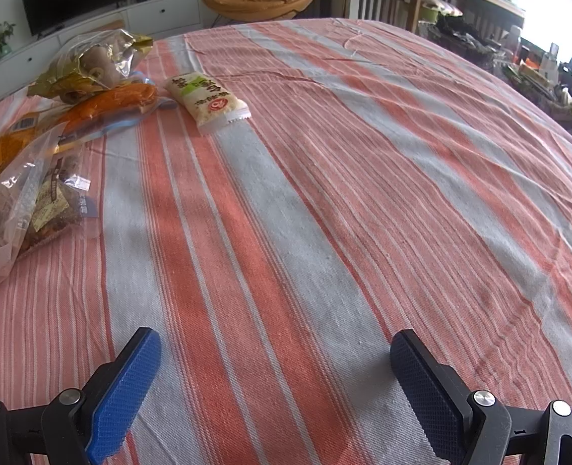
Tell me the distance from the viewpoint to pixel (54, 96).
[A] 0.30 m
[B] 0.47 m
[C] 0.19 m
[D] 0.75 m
C
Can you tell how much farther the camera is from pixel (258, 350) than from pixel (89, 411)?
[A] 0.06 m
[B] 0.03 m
A
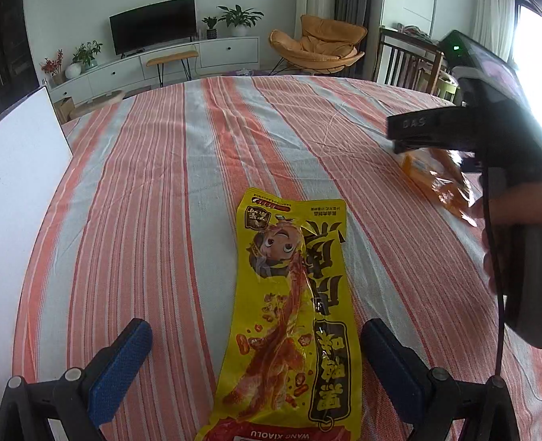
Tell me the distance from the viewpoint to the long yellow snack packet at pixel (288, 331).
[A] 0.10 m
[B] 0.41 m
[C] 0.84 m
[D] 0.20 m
A
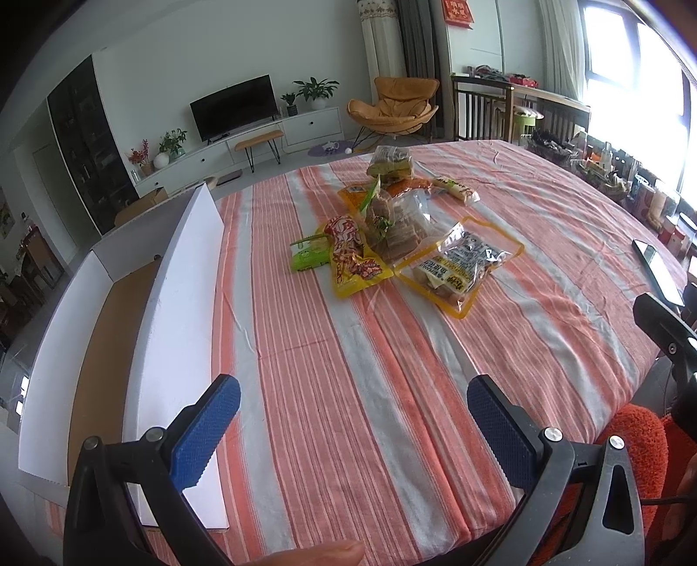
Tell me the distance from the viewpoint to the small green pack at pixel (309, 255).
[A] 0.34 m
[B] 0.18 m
A
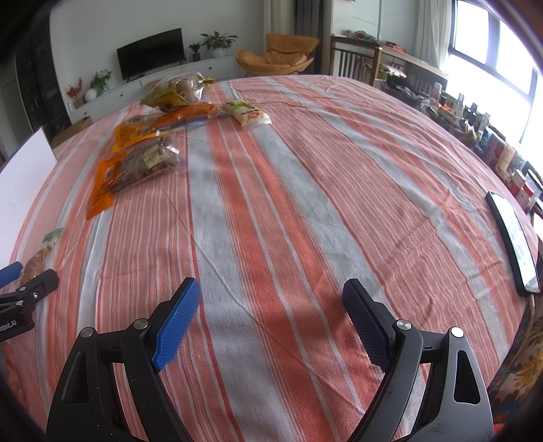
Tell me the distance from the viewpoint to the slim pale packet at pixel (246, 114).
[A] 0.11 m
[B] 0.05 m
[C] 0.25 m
C
